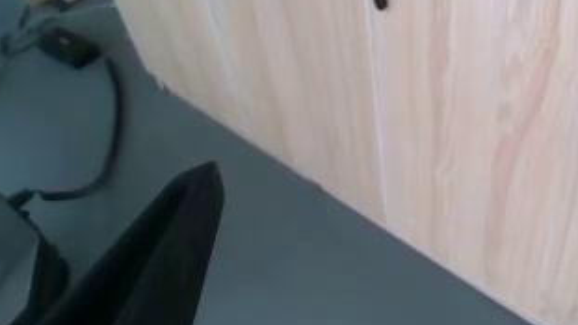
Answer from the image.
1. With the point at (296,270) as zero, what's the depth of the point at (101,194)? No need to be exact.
20 cm
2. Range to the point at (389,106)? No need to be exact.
87 cm
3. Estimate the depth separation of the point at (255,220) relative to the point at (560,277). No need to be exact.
43 cm
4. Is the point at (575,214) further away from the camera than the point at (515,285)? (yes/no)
no
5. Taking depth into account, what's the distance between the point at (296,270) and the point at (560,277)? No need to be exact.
50 cm
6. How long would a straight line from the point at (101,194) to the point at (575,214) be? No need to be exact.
98 cm
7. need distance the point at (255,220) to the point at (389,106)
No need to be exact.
47 cm
